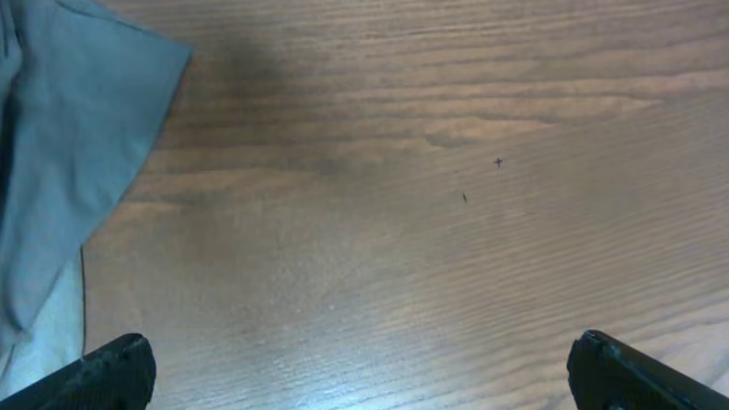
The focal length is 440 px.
**Question:** Tell me how far into the scene pixel column 373, row 336 sits, measured from the camera. (in centimetres)
**Answer:** 27.8 cm.

**Question:** Please tell me the depth of pixel column 32, row 186 as seen from the camera. (in centimetres)
**Answer:** 21.4 cm.

**Question:** What's the camera depth reading for pixel column 475, row 152 in centimetres?
**Answer:** 31.6 cm.

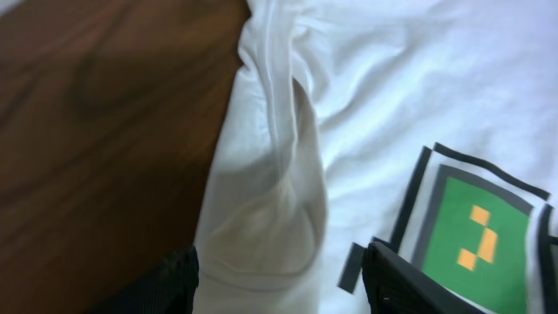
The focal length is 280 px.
**Question:** Tell me how far into the scene pixel column 60, row 76 sits, measured from the camera. (in centimetres)
**Answer:** 19.2 cm.

**Question:** Please tell me the depth of pixel column 138, row 271 as seen from the camera. (in centimetres)
**Answer:** 15.5 cm.

**Question:** What's the camera depth reading for pixel column 347, row 235 in centimetres?
**Answer:** 16.0 cm.

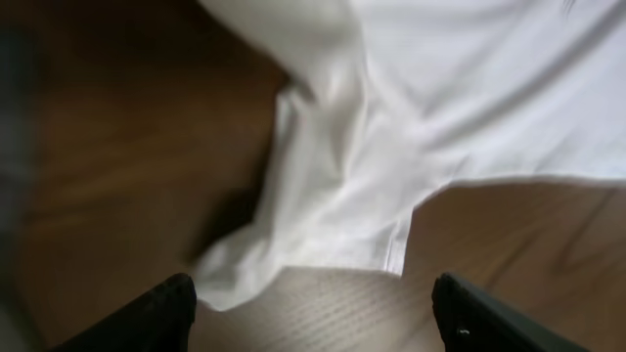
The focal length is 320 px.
**Question:** Tell me how far into the scene pixel column 164, row 33 sits, measured from the camera. (in centimetres)
**Answer:** 18.5 cm.

**Question:** Please tell me the depth of pixel column 137, row 19 as seen from the camera. (in centimetres)
**Answer:** 18.1 cm.

**Question:** What's the camera depth reading for pixel column 275, row 230 in centimetres?
**Answer:** 17.7 cm.

